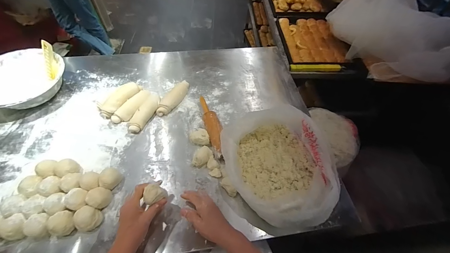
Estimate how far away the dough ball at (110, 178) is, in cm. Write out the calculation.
Edge pixels: (98, 177), (122, 177)
Physical size: about 6.7 cm
Size in the image = 122 - 98 = 24 px
Focal length: about 200 px
Distance = focal length * physical size / size in the image = 200 * 6.7 / 24 = 55.8 cm
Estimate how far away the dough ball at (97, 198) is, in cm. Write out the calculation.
Edge pixels: (85, 198), (112, 198)
Physical size: about 7.2 cm
Size in the image = 112 - 85 = 27 px
Distance = focal length * physical size / size in the image = 200 * 7.2 / 27 = 53.3 cm
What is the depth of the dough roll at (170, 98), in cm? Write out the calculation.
Edge pixels: (156, 114), (188, 83)
Physical size: about 16.4 cm
Size in the image = sqrt((188 - 156)^2 + (114 - 83)^2) = 45 px
Distance = focal length * physical size / size in the image = 200 * 16.4 / 45 = 72.9 cm
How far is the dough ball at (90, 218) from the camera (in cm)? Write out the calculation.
Edge pixels: (72, 218), (103, 218)
Physical size: about 7.6 cm
Size in the image = 103 - 72 = 31 px
Distance = focal length * physical size / size in the image = 200 * 7.6 / 31 = 49.0 cm
